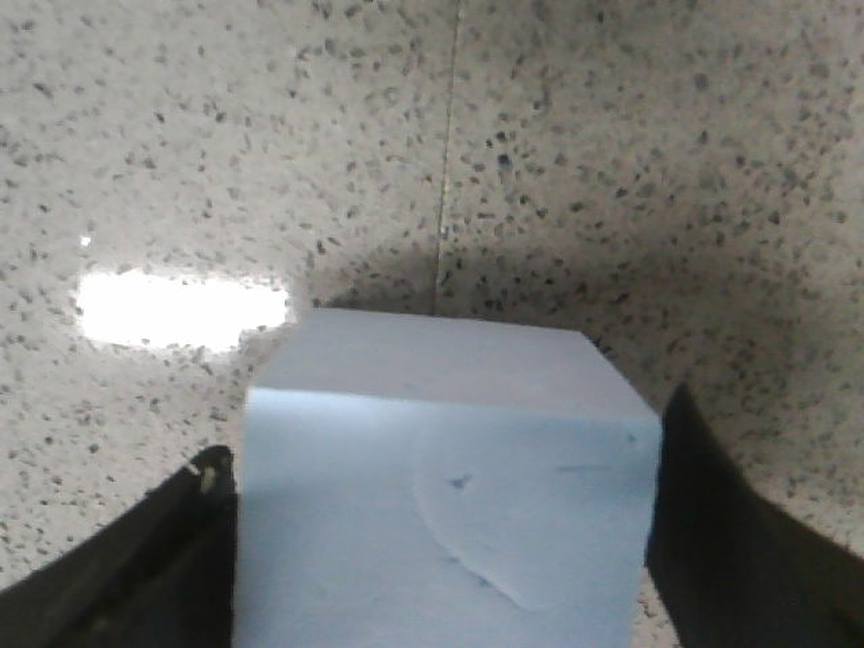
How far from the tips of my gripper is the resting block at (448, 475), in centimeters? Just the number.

2.2

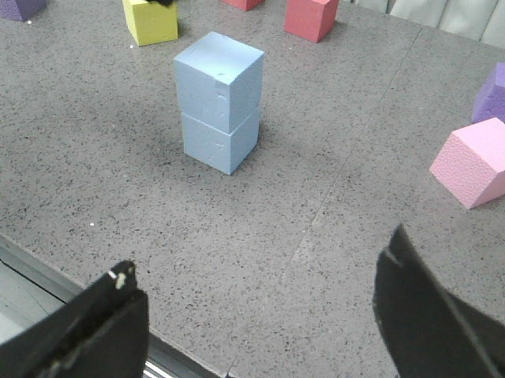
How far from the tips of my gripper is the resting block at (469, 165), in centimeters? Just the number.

35.0

